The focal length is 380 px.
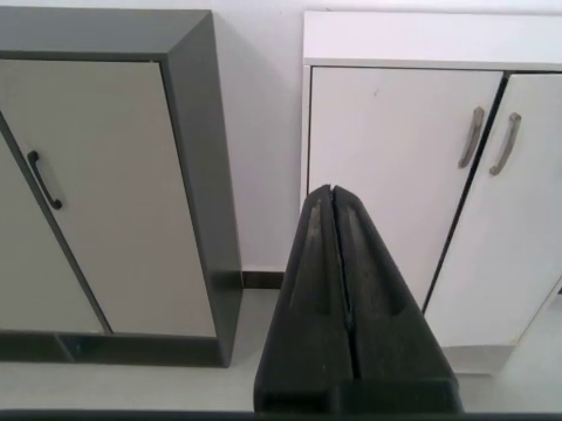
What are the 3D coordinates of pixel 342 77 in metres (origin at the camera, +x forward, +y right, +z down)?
(0.490, 0.077, -0.168)

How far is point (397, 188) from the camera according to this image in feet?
1.944

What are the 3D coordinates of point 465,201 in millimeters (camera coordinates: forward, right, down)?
(597, 289, -14)

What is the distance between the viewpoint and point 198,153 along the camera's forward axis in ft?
2.128

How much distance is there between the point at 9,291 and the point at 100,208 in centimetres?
35.1

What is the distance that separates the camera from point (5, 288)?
818mm

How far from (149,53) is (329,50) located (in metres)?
0.227

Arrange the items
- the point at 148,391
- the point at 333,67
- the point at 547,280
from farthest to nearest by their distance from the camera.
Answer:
the point at 148,391 → the point at 547,280 → the point at 333,67

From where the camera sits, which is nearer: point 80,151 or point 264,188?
point 80,151

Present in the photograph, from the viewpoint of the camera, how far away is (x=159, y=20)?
2.111 feet

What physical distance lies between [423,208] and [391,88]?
214mm

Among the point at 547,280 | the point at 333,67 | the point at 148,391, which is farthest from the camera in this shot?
the point at 148,391

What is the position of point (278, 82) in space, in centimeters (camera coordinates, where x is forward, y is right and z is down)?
(77.7, -0.6, -25.5)

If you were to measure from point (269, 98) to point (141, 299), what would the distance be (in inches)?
19.20

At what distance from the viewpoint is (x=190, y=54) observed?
0.588 meters

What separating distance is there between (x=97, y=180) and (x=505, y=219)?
650 mm

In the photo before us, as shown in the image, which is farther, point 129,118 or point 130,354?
point 130,354

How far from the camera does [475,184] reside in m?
0.575

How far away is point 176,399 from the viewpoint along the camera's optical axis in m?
0.918

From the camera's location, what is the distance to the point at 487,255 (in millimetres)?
666

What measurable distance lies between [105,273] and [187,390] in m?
0.371

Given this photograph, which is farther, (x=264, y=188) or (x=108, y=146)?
(x=264, y=188)

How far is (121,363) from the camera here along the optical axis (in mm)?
975
